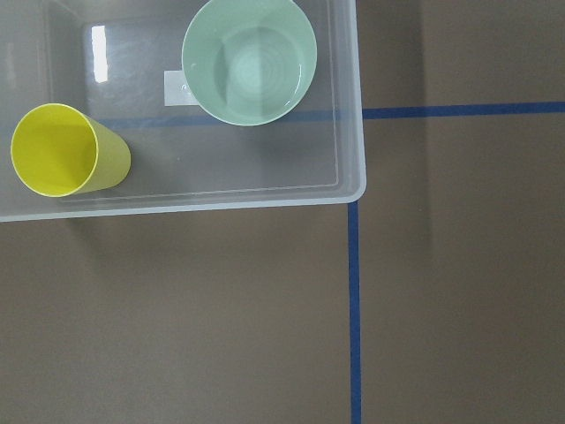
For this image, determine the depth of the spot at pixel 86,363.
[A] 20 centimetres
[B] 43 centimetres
B
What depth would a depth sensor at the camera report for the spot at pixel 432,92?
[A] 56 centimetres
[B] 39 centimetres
B
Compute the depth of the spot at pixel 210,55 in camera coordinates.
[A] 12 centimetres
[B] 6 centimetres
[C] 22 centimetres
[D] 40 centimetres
D
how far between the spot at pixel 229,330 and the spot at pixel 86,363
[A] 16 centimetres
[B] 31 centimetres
A
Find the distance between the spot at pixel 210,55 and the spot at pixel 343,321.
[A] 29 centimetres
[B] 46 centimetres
A
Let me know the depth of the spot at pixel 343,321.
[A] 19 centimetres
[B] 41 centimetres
B
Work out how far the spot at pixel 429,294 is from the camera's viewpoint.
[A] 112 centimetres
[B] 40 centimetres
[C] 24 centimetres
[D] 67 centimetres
B
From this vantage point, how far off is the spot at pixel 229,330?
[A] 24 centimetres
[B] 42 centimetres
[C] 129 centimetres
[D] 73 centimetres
B
